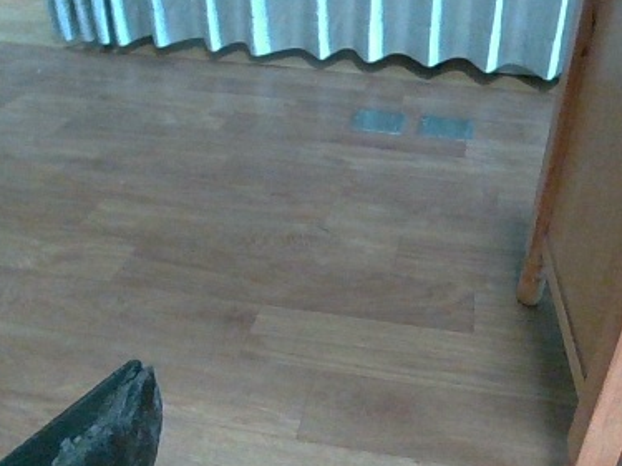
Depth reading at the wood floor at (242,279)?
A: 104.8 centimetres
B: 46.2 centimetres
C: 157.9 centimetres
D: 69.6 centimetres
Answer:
A
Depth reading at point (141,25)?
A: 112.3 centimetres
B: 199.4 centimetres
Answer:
B
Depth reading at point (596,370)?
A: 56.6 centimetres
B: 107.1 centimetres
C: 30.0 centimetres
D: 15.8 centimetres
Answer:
A
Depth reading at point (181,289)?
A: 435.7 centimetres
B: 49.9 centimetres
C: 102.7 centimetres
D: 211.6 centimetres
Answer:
C
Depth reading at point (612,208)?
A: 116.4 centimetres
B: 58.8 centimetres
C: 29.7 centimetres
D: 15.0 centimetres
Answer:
B
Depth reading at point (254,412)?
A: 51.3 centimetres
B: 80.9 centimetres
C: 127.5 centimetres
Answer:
B
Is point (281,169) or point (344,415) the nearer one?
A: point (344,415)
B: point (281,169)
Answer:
A
